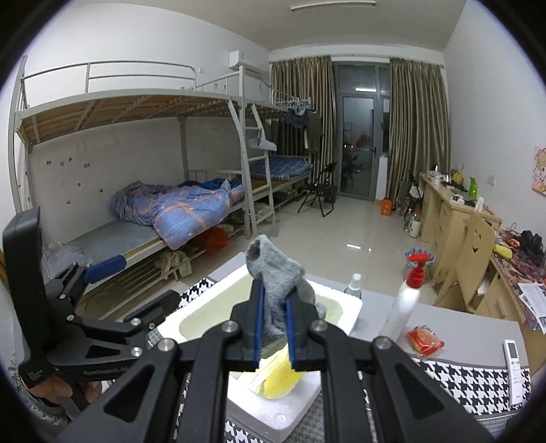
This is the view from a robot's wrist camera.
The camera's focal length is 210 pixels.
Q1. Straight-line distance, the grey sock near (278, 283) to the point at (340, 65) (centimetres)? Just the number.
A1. 431.3

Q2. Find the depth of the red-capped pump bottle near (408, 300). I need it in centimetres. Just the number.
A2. 25.2

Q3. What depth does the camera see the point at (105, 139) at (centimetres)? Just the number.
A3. 142.7

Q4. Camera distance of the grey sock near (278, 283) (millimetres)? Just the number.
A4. 110

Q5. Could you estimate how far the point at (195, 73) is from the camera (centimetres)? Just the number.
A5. 117.7

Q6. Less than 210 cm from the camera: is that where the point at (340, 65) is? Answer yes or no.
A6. No

